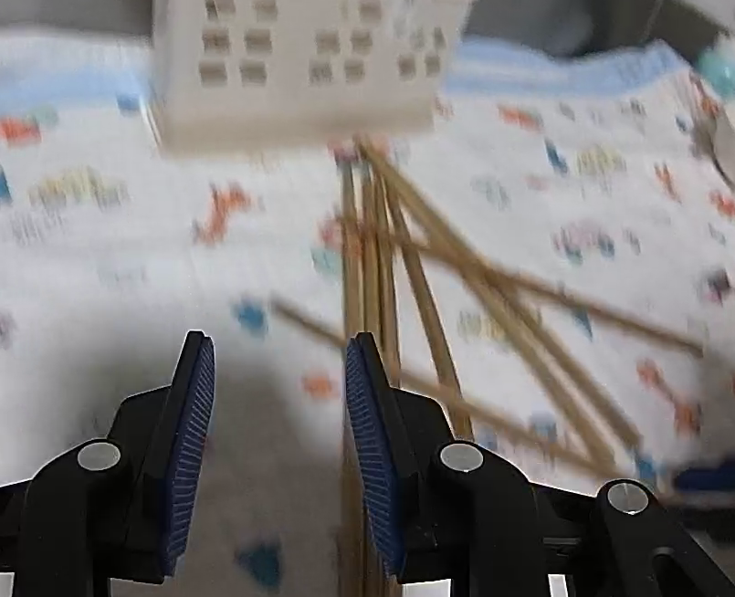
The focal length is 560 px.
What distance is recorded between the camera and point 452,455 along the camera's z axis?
85 millimetres

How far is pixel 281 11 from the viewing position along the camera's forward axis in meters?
0.252

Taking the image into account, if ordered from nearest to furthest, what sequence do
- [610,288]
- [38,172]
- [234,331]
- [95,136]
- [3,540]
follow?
[3,540] → [234,331] → [38,172] → [95,136] → [610,288]

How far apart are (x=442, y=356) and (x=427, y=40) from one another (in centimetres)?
19.2

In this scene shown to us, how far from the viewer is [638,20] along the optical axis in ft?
1.976

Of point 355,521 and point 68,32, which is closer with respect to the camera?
point 355,521

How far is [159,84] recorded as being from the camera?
27.9 cm

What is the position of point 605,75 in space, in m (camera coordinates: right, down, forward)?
(0.273, -0.233, 0.551)

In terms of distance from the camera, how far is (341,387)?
0.763ft

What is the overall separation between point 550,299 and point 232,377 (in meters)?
0.174

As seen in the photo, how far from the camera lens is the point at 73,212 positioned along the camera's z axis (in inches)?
9.77

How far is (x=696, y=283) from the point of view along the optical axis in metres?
0.352

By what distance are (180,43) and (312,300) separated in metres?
0.143

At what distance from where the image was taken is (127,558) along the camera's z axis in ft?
0.222

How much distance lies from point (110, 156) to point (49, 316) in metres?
0.114

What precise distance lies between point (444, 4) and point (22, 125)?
266mm

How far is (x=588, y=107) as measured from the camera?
49.3 centimetres

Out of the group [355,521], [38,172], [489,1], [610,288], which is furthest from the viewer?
[489,1]

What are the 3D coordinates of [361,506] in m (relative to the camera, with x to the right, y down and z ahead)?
(0.000, 0.077, 0.200)

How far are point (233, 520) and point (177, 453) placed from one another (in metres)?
0.114

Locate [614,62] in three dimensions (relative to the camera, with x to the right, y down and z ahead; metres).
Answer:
(0.293, -0.253, 0.560)

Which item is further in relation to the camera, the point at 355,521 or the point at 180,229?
the point at 180,229
